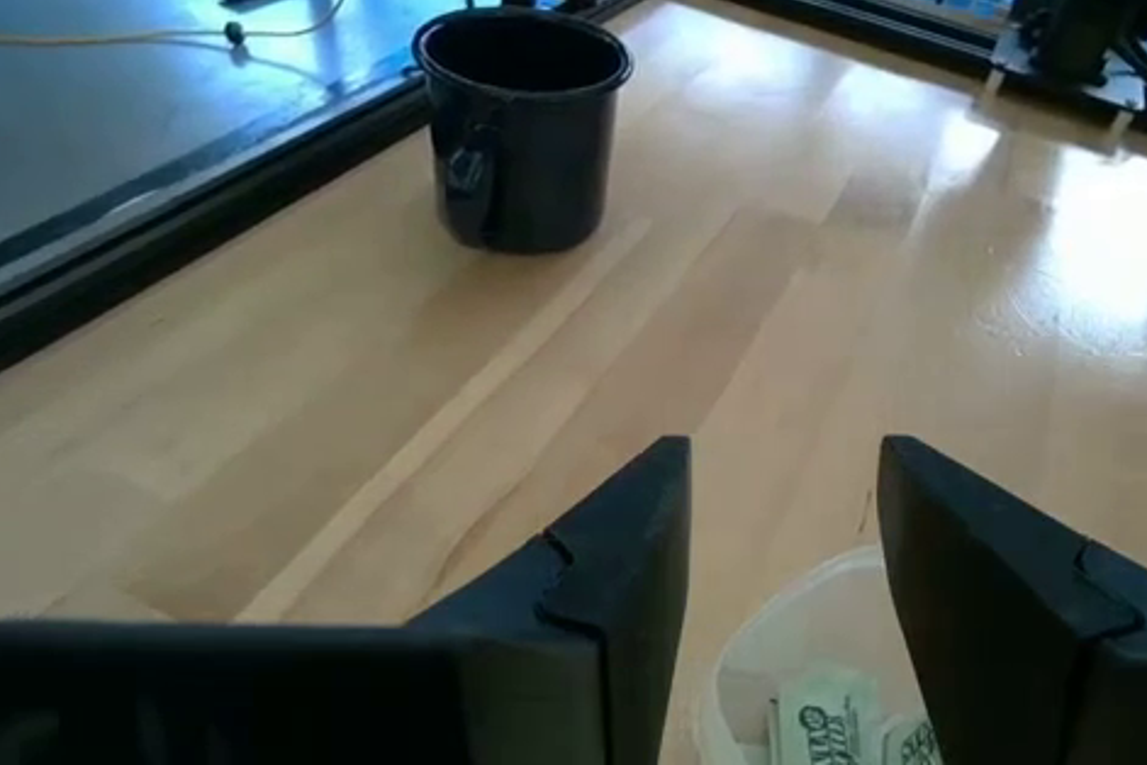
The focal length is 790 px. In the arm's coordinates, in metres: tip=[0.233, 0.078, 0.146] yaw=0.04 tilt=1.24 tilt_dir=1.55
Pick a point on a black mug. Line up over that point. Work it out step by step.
Black mug: pixel (527, 69)
Where the gripper would land: below the image
Gap right in the image: about -0.082 m
Gap up in the image: about 0.338 m
Image right, in the arm's axes = (cos(yaw), sin(yaw)) = (cos(0.04), sin(0.04)) = (0.999, 0.040)
Image up, in the arm's axes = (-sin(yaw), cos(yaw)) = (-0.040, 0.999)
Move = gap right * image right + gap up * image up = -0.082 * (0.999, 0.040) + 0.338 * (-0.040, 0.999) = (-0.095, 0.334) m
New position = tip + move = (0.233, 0.078) + (-0.095, 0.334) = (0.138, 0.412) m
Length of the move = sqrt((-0.095)^2 + 0.334^2) = 0.347 m
Already lined up (within 0.02 m)? 0.347 >= 0.02, so no
